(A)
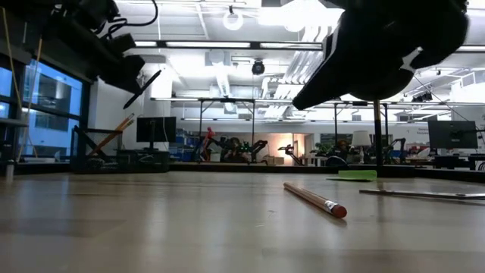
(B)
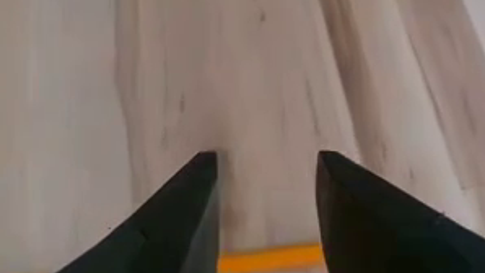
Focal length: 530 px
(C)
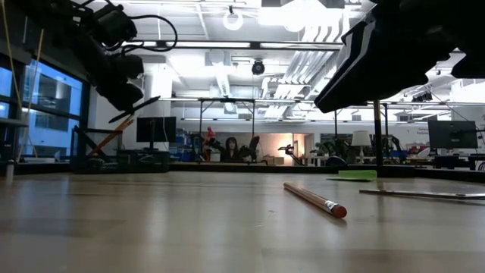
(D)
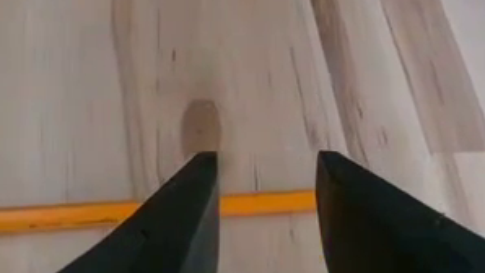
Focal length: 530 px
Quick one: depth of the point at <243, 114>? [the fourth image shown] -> 0.21m
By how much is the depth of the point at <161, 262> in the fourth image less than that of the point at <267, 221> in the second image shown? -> 0.14m
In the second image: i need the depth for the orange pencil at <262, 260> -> 0.19m
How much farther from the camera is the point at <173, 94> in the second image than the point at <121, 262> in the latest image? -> 0.14m
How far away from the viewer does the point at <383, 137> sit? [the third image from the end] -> 0.23m
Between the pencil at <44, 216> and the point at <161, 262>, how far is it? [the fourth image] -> 0.12m
